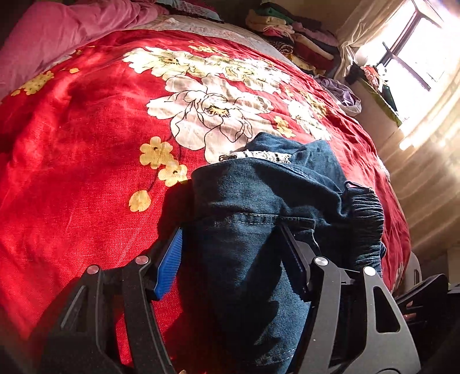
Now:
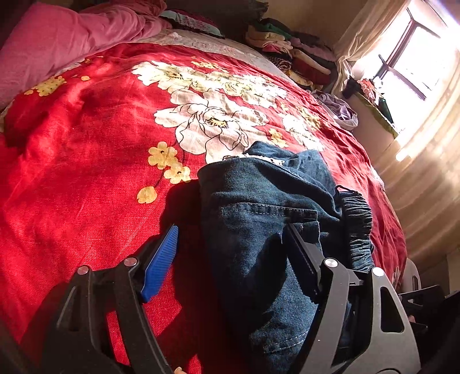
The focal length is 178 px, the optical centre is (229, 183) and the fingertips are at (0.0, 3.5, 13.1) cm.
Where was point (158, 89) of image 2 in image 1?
[152, 76]
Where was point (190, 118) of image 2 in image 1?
[187, 107]
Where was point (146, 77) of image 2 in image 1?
[139, 64]
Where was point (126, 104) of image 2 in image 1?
[115, 95]
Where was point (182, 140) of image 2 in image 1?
[179, 133]
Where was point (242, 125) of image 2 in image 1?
[245, 113]
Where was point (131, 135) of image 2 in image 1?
[121, 131]
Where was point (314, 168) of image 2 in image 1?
[323, 160]
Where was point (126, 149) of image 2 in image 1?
[116, 147]
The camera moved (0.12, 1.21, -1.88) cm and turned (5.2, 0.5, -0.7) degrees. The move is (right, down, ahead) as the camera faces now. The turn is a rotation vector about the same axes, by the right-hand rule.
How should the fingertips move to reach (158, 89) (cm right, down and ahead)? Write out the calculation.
Same point in image 1: (152, 76)
Lens distortion: too large to triangulate
Depth by eye ≈ 20.6 cm
Right of the camera ≈ -9.8 cm
Down from the camera ≈ -13.0 cm
From the fingertips = (right, down, depth) − fingertips = (-9.8, -13.0, 20.6) − (0.0, 3.5, 13.1) = (-9.8, -16.5, 7.5) cm
If I closed now, would that point be between the fingertips? no
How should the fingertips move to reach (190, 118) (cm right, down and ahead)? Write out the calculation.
Same point in image 1: (187, 107)
Lens distortion: small
Corrected for the turn = (187, 107) rotated by (-5.2, -0.5, 0.7) degrees = (188, 125)
Parallax in y = 125 − 118 = 7 px, too small to triangulate
Depth by eye ≈ 20.0 cm
Right of the camera ≈ -4.7 cm
Down from the camera ≈ -7.9 cm
From the fingertips = (right, down, depth) − fingertips = (-4.7, -7.9, 20.0) − (0.0, 3.5, 13.1) = (-4.7, -11.4, 6.9) cm
If I closed now, would that point be between the fingertips? no
